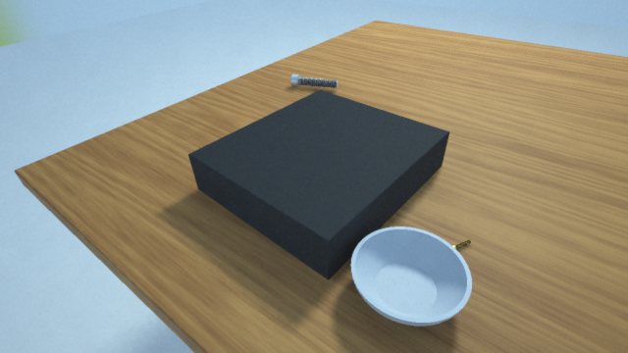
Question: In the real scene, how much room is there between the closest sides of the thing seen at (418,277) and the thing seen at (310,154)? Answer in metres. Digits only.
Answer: 0.01

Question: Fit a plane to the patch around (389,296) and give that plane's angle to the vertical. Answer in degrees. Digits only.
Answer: 90

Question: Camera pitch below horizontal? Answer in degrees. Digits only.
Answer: 37

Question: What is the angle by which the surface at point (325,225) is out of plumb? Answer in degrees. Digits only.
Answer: 90

